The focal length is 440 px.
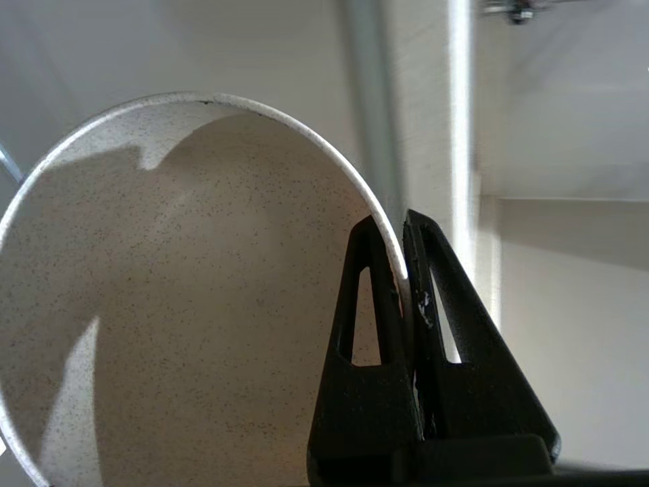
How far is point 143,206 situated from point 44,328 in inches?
2.16

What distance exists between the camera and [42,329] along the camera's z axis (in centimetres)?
16.5

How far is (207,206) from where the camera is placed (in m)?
0.175

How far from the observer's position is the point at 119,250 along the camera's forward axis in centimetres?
18.1

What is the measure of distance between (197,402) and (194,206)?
7.9cm

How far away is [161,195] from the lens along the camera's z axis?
0.175 metres

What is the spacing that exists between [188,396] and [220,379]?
0.046 ft

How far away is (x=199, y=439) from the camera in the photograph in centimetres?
17.8

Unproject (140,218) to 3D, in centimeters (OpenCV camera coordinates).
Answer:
(-7.1, -1.0, 17.9)

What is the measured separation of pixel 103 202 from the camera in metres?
0.171

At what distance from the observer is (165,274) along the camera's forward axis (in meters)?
0.182

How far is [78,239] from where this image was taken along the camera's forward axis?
173 mm

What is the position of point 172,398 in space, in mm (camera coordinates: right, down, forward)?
(-61, 62, 183)

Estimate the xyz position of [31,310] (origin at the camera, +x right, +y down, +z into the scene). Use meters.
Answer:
(-0.102, 0.023, 0.163)

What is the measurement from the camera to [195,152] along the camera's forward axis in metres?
0.163
